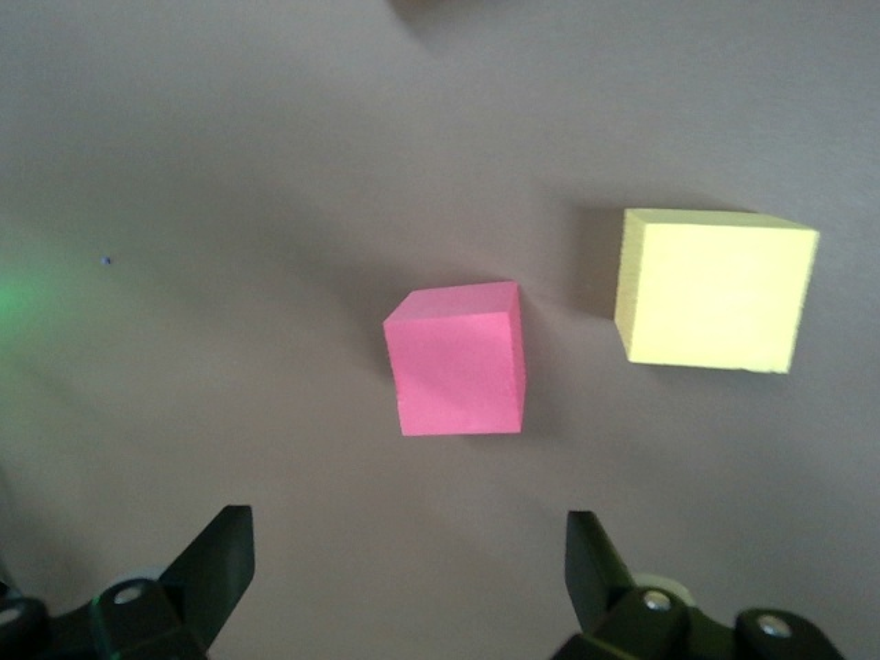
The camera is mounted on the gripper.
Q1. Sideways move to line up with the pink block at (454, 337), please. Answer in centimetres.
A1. 1.5 centimetres to the right

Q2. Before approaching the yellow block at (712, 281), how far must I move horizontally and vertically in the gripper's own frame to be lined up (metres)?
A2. 0.118 metres to the right / 0.080 metres up

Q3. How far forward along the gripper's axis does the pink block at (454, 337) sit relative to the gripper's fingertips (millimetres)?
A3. approximately 82 millimetres

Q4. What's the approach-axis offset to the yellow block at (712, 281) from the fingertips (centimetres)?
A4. approximately 5.5 centimetres

